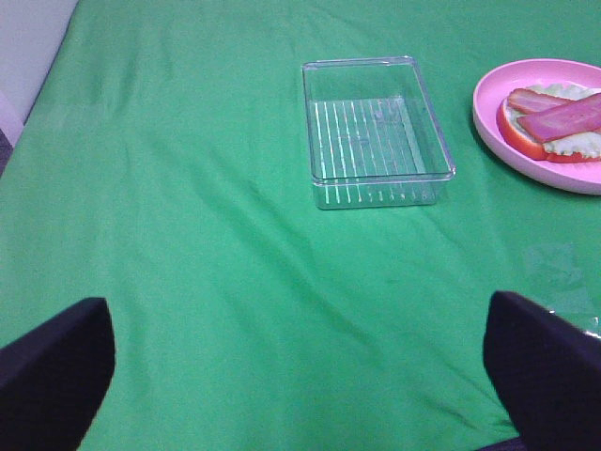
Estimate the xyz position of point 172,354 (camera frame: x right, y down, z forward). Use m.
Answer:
(-0.100, 0.119, 0.369)

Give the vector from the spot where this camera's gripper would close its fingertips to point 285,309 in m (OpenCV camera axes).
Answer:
(-0.011, 0.057, 0.271)

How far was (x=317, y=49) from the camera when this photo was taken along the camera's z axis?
64.5 cm

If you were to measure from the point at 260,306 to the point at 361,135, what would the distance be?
0.777 ft

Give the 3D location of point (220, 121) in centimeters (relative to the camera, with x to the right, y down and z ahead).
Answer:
(-9.3, -9.8, 54.8)

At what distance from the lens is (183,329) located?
38.2 centimetres

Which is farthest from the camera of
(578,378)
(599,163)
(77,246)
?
(599,163)

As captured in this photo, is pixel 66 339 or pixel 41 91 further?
pixel 41 91

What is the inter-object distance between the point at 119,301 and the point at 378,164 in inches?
11.34

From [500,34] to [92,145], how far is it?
56.4 centimetres

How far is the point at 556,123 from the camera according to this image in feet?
1.614

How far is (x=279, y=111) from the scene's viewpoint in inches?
22.03

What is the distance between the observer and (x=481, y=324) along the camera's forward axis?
1.255 feet

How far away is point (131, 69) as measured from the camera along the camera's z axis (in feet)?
2.022

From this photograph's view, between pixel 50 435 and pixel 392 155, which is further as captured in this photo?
pixel 392 155

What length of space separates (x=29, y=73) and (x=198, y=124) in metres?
0.229

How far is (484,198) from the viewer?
18.46 inches

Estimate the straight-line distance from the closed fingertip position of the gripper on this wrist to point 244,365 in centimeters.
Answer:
26.3

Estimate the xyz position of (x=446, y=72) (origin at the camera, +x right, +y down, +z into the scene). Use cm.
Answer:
(19.2, -17.1, 60.5)

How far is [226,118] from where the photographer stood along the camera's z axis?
551 millimetres

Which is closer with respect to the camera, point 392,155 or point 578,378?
point 578,378

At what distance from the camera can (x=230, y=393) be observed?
35.0 centimetres

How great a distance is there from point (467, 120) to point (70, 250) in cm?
44.6

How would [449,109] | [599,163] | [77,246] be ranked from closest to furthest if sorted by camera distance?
[77,246] < [599,163] < [449,109]

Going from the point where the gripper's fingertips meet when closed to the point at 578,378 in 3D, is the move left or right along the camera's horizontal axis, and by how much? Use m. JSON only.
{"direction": "right", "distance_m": 0.052}

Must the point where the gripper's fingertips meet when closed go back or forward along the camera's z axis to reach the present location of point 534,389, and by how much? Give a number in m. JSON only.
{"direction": "back", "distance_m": 0.021}

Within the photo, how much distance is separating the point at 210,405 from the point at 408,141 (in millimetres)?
338
